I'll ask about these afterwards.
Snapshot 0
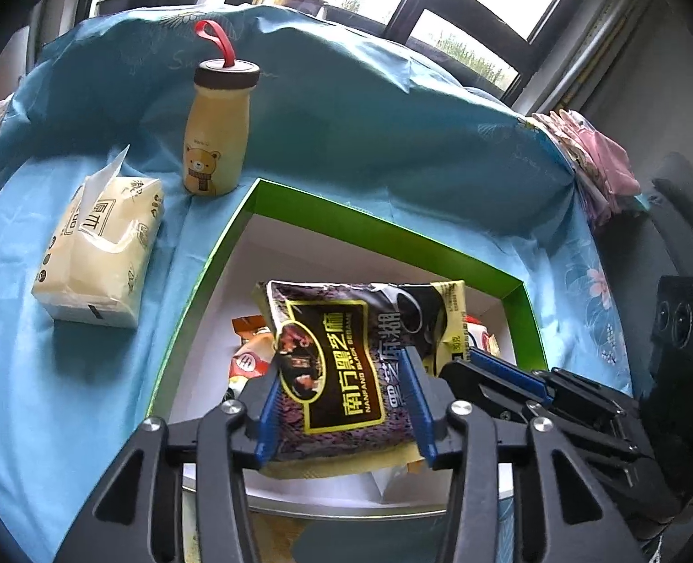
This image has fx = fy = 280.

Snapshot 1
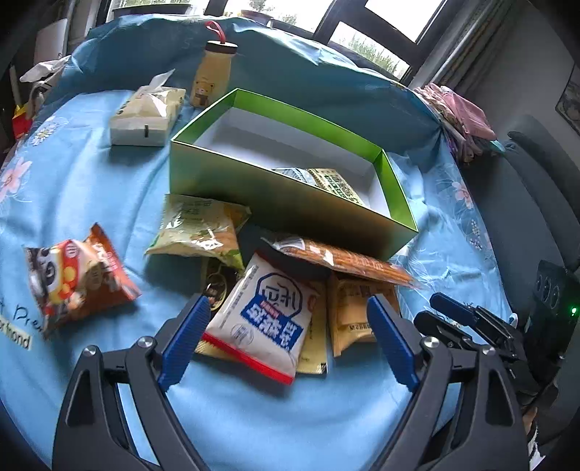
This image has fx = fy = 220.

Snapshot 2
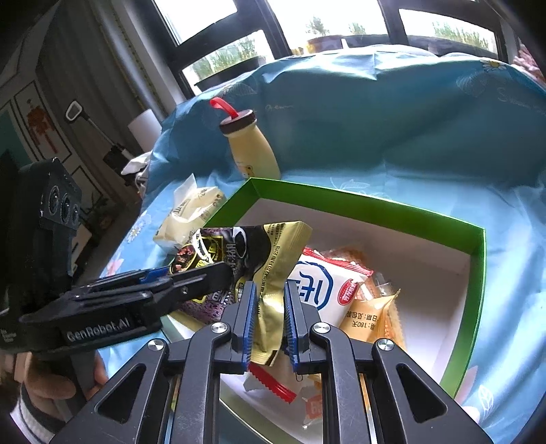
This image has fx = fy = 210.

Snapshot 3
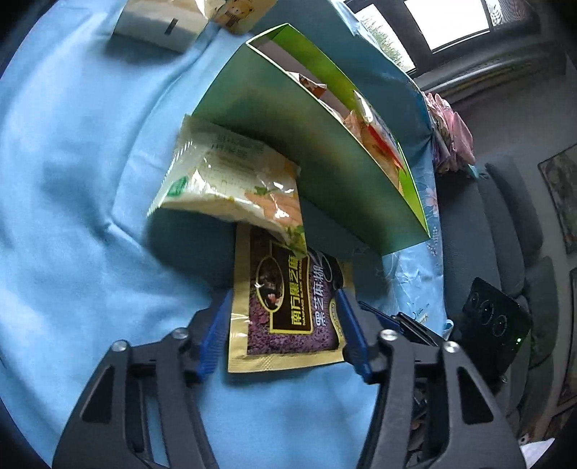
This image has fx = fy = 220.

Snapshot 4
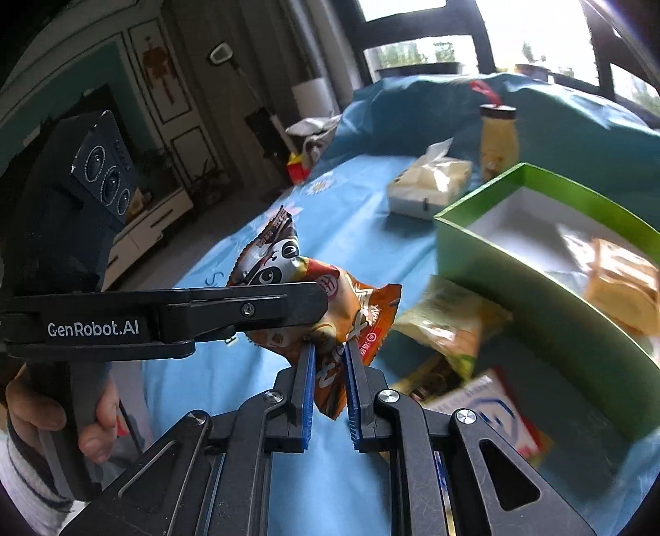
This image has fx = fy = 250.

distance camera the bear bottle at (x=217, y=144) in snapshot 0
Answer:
22.2cm
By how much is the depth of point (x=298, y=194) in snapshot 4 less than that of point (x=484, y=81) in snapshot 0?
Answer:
48.0cm
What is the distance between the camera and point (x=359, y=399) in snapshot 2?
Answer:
4.2cm
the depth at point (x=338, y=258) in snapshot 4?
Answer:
29.6cm
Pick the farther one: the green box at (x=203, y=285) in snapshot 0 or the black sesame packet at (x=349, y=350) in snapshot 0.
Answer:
the green box
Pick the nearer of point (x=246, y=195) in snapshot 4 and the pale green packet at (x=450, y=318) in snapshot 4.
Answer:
the pale green packet at (x=450, y=318) in snapshot 4
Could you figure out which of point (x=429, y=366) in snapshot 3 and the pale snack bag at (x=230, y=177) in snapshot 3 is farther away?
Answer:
the pale snack bag at (x=230, y=177) in snapshot 3
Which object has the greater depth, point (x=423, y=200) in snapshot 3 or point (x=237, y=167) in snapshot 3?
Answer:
point (x=423, y=200) in snapshot 3
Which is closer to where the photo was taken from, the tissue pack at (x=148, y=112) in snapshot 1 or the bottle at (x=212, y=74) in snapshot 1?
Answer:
the tissue pack
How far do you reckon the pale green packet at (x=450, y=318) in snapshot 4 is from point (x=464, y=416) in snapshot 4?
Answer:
11.7cm
